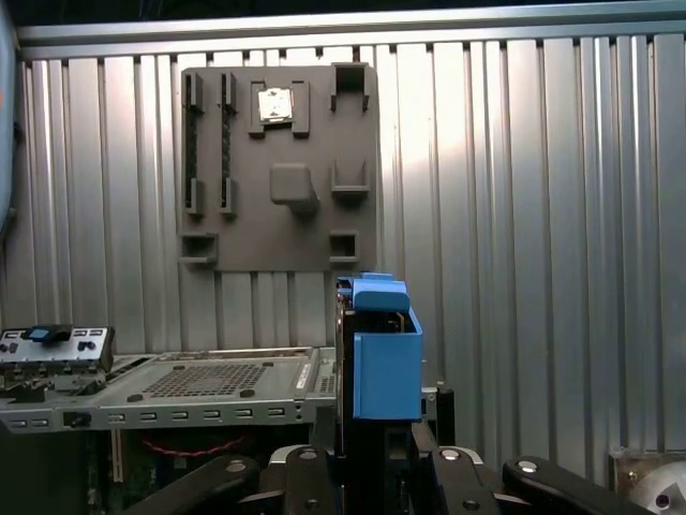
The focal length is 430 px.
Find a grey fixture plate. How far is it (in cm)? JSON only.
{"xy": [279, 173], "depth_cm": 31.2}
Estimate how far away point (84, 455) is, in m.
0.442
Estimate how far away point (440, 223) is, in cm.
45.9
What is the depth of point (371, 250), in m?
0.455
